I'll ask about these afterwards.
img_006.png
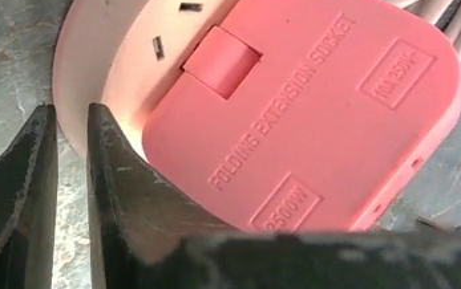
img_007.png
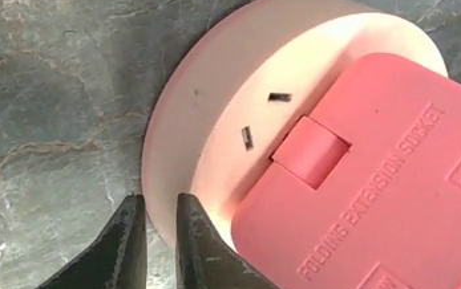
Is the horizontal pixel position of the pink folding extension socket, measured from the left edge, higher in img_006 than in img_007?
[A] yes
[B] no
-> [B] no
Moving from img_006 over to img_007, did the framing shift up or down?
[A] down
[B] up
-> [B] up
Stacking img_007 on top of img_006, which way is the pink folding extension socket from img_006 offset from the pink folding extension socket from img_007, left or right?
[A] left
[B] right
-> [A] left
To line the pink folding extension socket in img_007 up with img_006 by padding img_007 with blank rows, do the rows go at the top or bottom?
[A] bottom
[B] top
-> [A] bottom
